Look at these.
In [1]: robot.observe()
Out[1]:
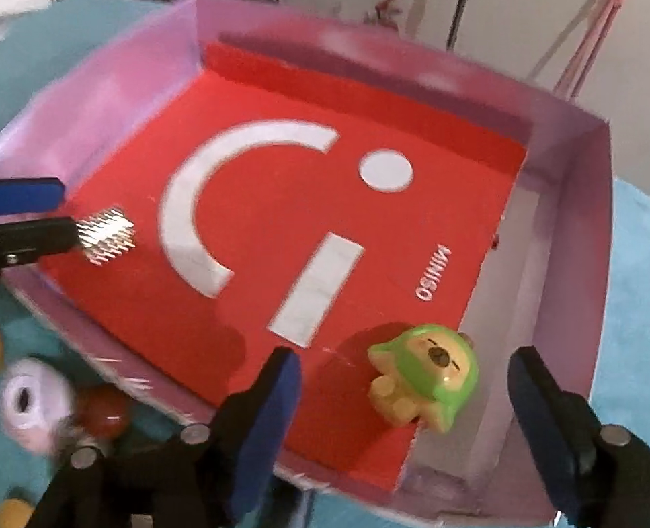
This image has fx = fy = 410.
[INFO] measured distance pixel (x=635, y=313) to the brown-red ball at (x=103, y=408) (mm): 294
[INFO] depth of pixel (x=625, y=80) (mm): 855
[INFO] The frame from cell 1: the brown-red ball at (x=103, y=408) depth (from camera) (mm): 159
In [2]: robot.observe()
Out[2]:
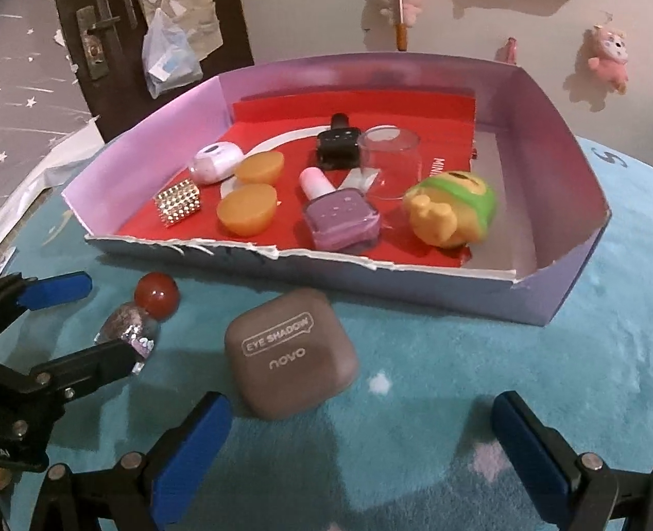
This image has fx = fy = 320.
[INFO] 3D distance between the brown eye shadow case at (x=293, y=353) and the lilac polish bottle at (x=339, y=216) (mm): 72
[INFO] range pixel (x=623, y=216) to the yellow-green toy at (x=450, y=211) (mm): 163
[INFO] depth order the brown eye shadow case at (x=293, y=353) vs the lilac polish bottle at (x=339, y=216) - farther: lilac polish bottle
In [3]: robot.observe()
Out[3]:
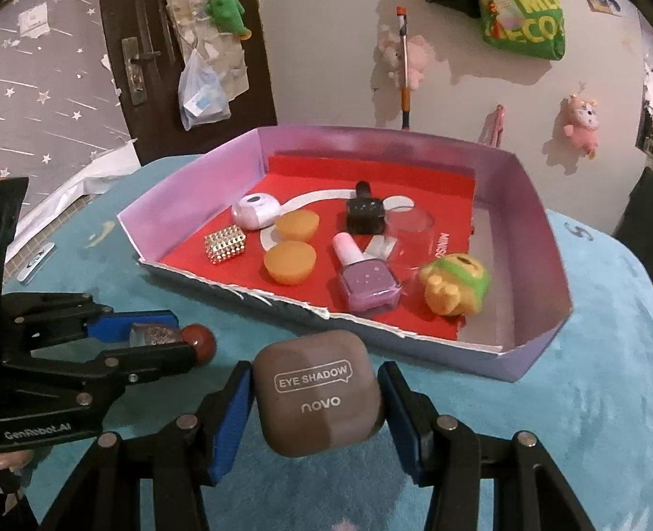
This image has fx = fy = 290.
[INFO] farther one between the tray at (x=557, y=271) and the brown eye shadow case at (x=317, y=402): tray
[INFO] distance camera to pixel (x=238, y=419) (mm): 84
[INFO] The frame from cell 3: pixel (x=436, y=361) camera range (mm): 144
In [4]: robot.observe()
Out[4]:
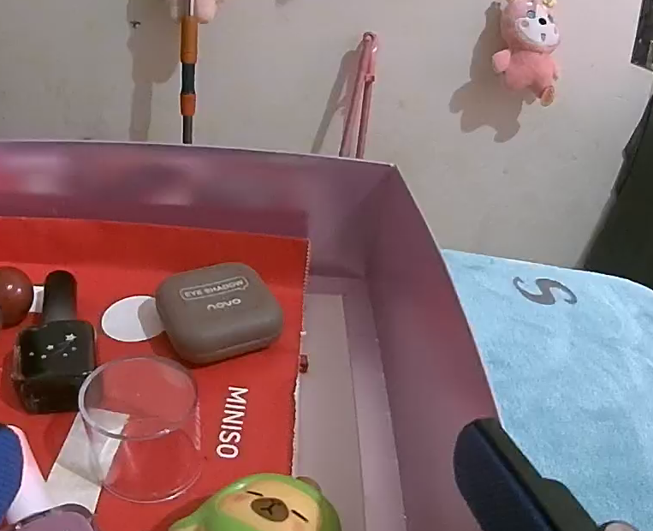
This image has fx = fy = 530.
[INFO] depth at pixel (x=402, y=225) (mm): 224
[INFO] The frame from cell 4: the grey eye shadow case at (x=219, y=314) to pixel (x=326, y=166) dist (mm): 88
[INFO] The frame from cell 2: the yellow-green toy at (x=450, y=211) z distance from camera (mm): 128
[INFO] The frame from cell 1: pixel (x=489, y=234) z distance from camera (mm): 221
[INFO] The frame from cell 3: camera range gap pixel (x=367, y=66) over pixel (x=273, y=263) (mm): 798
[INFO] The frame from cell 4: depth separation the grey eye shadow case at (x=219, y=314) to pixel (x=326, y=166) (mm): 39
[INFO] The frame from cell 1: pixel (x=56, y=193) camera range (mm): 181
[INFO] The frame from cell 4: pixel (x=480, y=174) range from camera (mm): 1276
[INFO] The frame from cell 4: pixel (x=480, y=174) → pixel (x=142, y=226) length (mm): 1157
